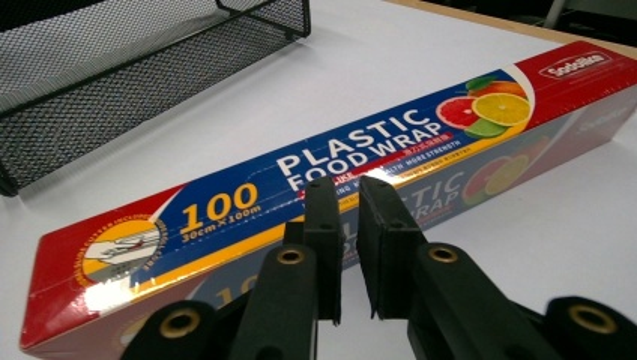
### Is the distance from the camera to the spot at pixel [214, 267] smaller than the distance from the camera to the plastic wrap box at [224, 210]? Answer yes or no.
Yes

### Is the spot at pixel [298, 177] more in the foreground than the spot at pixel [529, 39]? Answer yes or no.
Yes

### For this photo, is the spot at pixel [579, 257] or the spot at pixel [522, 177] closer to the camera?
Should be the spot at pixel [579, 257].

### What's the camera depth reading for the spot at pixel [17, 306]? Measure in meters.
It's 0.180 m away.

### the depth at the spot at pixel [27, 263]? Measure in meters.
0.198 m, roughly.

### How far is the plastic wrap box at [224, 210] to the spot at pixel [579, 257]? Measure in meters.
0.187 m

### The spot at pixel [27, 263] is how far from the spot at pixel [529, 39]? Measure in meters.
~0.474 m

### I'd like to know the distance between the spot at pixel [522, 177] and the spot at pixel [214, 267]. Measure in meters.
About 0.192 m, straight-line.

